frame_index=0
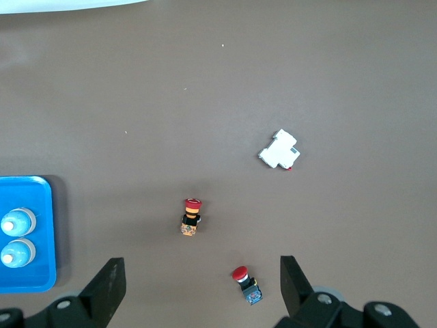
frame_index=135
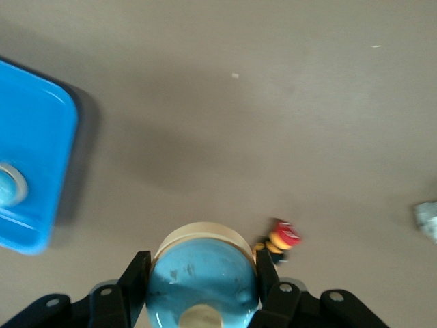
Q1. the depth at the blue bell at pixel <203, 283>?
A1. Roughly 119 millimetres from the viewpoint.

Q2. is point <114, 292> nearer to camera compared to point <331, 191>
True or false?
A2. true

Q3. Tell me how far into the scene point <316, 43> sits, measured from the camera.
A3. Looks like 309 millimetres.

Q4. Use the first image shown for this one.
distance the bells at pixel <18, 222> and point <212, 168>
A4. I'd say 444 millimetres.

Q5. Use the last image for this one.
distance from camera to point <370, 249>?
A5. Approximately 383 millimetres.

